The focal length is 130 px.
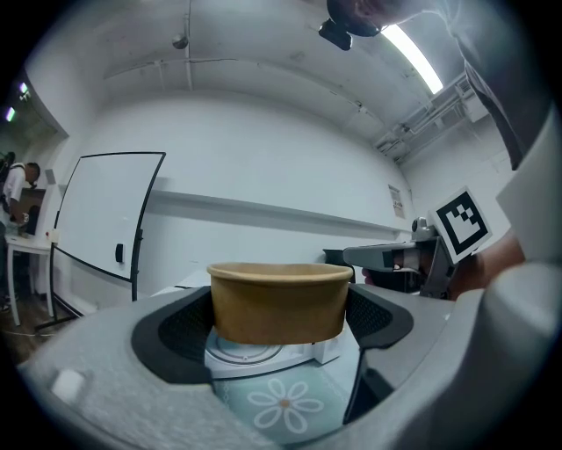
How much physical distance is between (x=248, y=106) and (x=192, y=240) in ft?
5.320

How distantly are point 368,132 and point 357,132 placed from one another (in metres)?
0.202

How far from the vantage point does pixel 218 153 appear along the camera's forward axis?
1.032 metres

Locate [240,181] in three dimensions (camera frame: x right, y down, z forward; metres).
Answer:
(-0.336, -0.345, 1.038)

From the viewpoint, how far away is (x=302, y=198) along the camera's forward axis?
1189 millimetres

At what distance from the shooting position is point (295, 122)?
1.443 metres

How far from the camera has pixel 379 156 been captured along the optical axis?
2016 mm

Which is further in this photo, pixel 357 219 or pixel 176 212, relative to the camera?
pixel 357 219

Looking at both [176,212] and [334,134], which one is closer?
[176,212]

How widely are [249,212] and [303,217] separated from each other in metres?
0.525

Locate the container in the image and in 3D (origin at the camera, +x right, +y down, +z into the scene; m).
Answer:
(278, 301), at (-0.001, 0.037, 0.057)

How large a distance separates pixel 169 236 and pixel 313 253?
1.298 m

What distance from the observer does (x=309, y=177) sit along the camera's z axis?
1.277 metres

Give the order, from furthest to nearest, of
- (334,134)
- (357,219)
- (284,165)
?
(334,134) → (357,219) → (284,165)

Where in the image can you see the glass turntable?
[248, 353]

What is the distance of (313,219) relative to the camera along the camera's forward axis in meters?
1.342

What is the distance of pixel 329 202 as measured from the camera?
1284mm

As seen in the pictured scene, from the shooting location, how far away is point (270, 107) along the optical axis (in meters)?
1.390

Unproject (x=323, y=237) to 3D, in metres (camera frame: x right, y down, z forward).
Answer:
(0.440, 0.149, 1.330)
